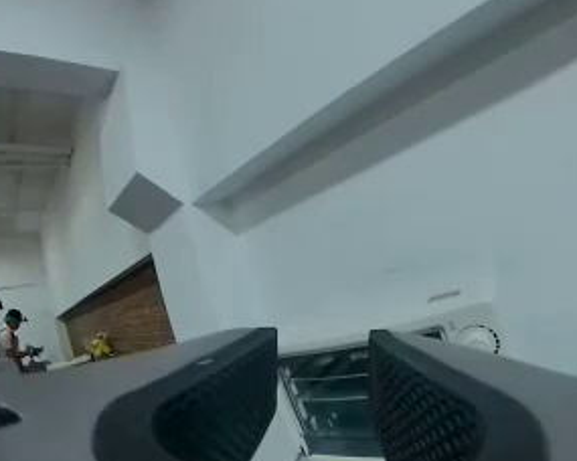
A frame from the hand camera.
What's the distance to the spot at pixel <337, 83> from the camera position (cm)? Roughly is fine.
66

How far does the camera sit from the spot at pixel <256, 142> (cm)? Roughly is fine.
86

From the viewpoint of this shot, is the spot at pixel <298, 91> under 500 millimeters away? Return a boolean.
False

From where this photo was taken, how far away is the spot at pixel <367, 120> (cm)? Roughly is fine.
77

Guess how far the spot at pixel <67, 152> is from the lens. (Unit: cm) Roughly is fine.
256

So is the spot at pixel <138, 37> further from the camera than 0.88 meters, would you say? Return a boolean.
True

